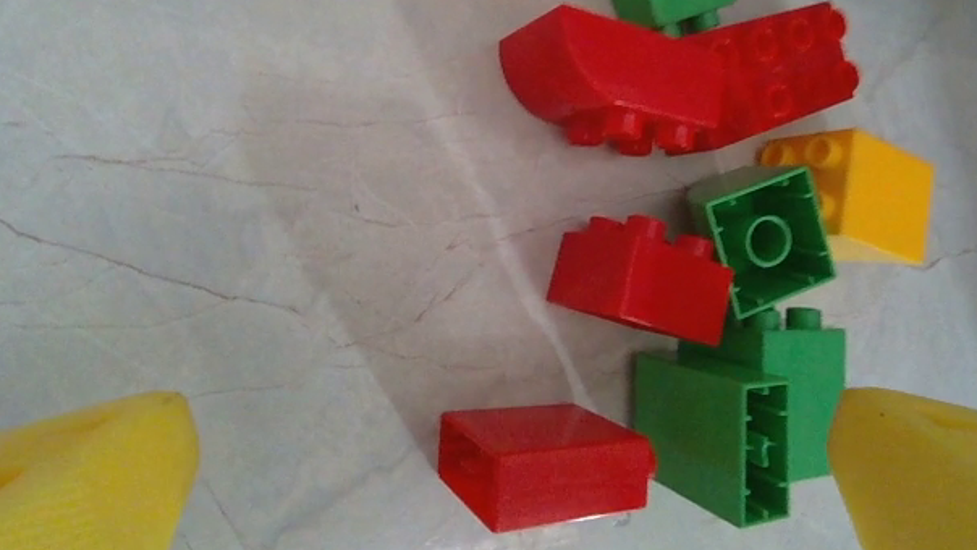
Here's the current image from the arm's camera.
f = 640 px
Which way should the wrist shift in the image, left or right, to go from hovering above the yellow brick at column 874, row 186 to hovering above the red lego at column 528, row 466?
Answer:
left
Panning a tight window horizontally from the red lego at column 528, row 466 toward the yellow brick at column 874, row 186: is that a pan to the right or left?
Answer:
right
